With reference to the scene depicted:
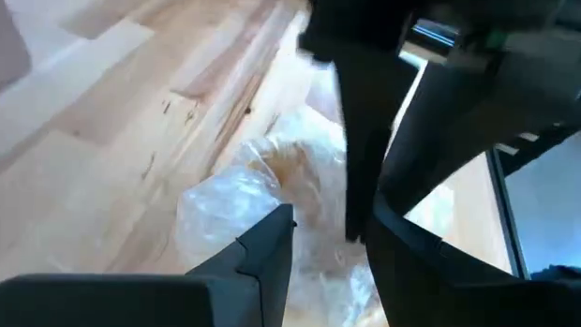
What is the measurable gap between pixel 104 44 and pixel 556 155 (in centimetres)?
244.7

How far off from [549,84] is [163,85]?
291 mm

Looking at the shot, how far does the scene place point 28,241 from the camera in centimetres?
18.3

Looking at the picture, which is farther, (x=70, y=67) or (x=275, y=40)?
(x=275, y=40)

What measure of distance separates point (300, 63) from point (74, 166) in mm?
264

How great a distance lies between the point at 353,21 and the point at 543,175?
2190 mm

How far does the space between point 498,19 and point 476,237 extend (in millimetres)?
270

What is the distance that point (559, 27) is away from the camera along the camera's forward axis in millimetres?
73

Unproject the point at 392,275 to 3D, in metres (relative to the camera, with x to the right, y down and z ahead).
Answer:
(0.027, 0.030, 0.080)

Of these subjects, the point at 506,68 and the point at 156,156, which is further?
the point at 156,156

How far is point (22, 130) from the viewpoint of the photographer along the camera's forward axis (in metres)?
0.224

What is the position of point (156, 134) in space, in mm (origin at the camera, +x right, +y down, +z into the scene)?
(-113, -24, 256)

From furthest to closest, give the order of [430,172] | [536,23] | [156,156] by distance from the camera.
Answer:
[156,156], [430,172], [536,23]

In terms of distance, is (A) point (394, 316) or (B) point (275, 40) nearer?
(A) point (394, 316)

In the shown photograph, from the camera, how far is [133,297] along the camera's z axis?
0.036 metres

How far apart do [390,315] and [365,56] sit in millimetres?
69

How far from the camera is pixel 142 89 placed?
11.03 inches

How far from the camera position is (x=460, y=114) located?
8.6 centimetres

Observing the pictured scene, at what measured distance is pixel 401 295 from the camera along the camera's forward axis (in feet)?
0.244

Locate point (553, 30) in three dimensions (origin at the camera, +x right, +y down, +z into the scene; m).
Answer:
(0.064, -0.032, 0.073)

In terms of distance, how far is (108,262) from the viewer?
0.619ft

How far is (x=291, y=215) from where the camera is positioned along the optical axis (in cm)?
9.6

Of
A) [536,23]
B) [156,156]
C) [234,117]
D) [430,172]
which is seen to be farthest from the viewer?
[234,117]
